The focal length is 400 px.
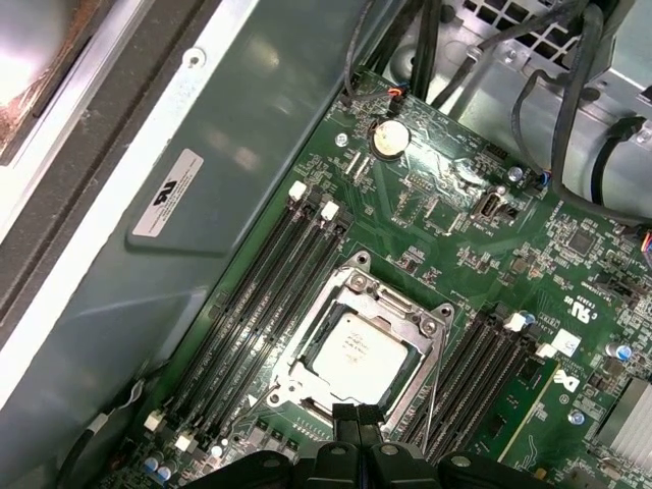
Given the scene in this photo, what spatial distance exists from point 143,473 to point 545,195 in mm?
282

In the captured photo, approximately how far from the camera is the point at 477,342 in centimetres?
22.6

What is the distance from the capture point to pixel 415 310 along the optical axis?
0.22 metres

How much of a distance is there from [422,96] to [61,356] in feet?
0.73

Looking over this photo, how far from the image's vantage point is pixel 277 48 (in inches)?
5.29

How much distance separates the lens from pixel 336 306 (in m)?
0.23

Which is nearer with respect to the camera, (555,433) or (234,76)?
(234,76)

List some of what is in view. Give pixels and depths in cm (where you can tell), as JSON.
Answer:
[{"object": "thin wire locking lever", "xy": [432, 402]}, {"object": "silver cpu cover", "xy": [392, 301], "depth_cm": 22.3}, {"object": "case wall", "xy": [234, 153], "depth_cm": 15.3}]

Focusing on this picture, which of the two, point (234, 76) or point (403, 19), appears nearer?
point (234, 76)

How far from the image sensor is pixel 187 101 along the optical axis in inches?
3.37

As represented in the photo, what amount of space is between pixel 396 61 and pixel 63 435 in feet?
0.86

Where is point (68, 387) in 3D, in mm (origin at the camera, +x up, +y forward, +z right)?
(-49, 142, -92)

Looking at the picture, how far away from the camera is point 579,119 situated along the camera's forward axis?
0.24 metres

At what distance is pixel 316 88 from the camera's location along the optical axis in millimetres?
201

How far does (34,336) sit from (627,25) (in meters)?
0.21

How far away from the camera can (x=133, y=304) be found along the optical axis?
15.0 centimetres

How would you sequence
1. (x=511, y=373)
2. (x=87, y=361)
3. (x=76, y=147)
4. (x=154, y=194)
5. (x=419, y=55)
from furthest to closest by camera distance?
(x=419, y=55), (x=511, y=373), (x=87, y=361), (x=154, y=194), (x=76, y=147)

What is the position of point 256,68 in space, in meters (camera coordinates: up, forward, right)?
(0.058, 0.129, -0.022)
